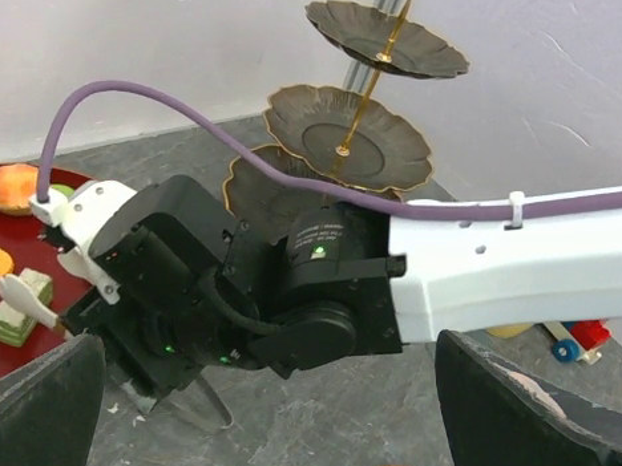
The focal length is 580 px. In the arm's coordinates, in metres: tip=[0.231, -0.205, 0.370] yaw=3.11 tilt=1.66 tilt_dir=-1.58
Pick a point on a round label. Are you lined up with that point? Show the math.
Round label: pixel (319, 240)
Where the gripper would land if lowered vertically: below the picture
Error right in the picture ≈ 0.045 m
Error up in the picture ≈ 0.133 m
Picture right, in the arm's axes = (cos(yaw), sin(yaw)) = (cos(3.11), sin(3.11)) = (-1.000, 0.032)
Picture up, in the arm's axes = (-sin(yaw), cos(yaw)) = (-0.032, -1.000)
Move = error right · picture right + error up · picture up = 0.045 · (-1.000, 0.032) + 0.133 · (-0.032, -1.000) = (-0.049, -0.132) m
Target = tip + move = (0.231, -0.205) + (-0.049, -0.132) = (0.182, -0.337) m
Length of the move = √((-0.049)² + (-0.132)²) = 0.141 m
Lined up (within 0.02 m)? 0.141 ≥ 0.02, so no
